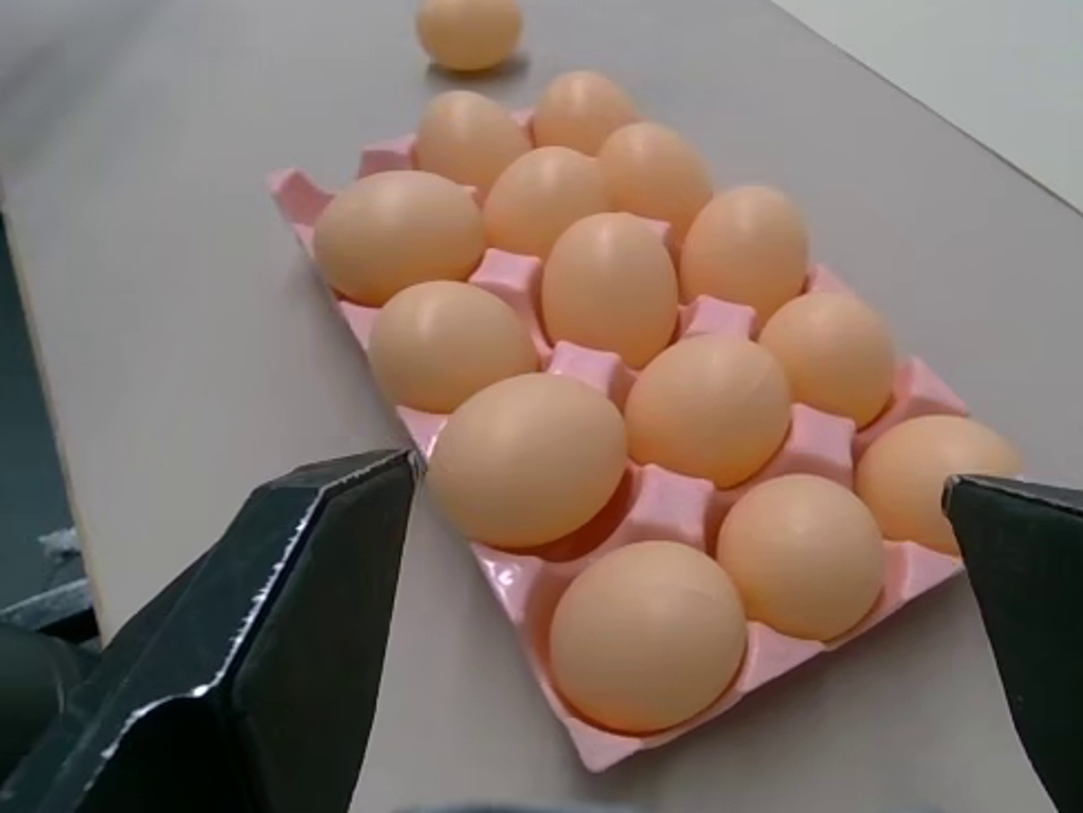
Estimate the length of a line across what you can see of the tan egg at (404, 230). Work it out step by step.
Physical span ≈ 5.0 cm
Opposite edges: (318, 259), (476, 207)
Span in the image = √((476 - 318)² + (259 - 207)²) = 166 px
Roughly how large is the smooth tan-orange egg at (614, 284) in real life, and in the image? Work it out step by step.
Physical span ≈ 4.0 cm
Opposite edges: (546, 262), (676, 305)
Span in the image = √((676 - 546)² + (305 - 262)²) = 137 px
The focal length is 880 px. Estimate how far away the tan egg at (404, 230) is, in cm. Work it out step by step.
Depth = focal length × physical span / span in the image = 880 × 5.0 / 166 = 26.5 cm
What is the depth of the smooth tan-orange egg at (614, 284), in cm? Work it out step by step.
Depth = focal length × physical span / span in the image = 880 × 4.0 / 137 = 25.7 cm
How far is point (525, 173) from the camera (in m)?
0.275
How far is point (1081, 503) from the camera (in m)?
0.079
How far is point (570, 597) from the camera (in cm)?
19.2
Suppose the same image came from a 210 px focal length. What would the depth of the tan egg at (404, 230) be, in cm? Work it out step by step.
Depth = focal length × physical span / span in the image = 210 × 5.0 / 166 = 6.3 cm
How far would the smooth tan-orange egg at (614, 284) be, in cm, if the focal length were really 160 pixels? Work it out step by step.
Depth = focal length × physical span / span in the image = 160 × 4.0 / 137 = 4.7 cm
